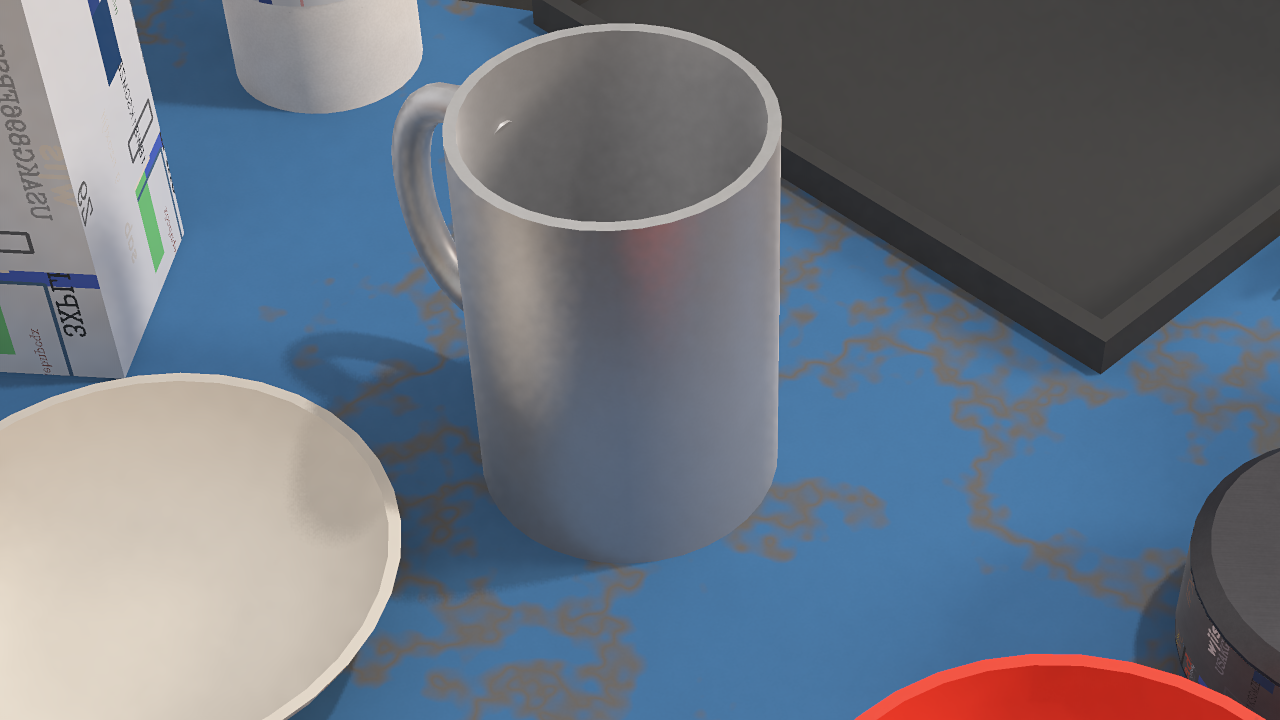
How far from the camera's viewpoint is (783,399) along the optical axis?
1.918ft

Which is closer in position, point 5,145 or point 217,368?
point 5,145

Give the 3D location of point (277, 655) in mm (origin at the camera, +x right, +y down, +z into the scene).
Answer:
(-86, 70, 522)

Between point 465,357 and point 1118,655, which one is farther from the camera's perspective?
point 465,357

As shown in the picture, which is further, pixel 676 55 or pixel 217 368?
pixel 217 368

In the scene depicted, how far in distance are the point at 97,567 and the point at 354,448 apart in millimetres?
71

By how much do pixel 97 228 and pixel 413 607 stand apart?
0.13 metres

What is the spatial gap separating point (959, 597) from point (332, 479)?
157 millimetres

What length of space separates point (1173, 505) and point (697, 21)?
242 millimetres

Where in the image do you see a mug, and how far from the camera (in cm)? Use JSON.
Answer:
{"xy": [610, 314], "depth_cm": 48.7}

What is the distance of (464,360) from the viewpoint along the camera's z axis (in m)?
0.60

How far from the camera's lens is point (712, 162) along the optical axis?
1.774 feet

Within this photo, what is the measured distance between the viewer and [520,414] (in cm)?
52.1

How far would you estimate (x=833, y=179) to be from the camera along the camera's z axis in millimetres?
634

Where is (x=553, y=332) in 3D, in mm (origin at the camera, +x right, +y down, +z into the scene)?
(-19, -6, 495)

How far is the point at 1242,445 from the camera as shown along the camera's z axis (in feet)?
1.86

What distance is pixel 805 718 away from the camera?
508 millimetres

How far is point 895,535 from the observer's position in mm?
548
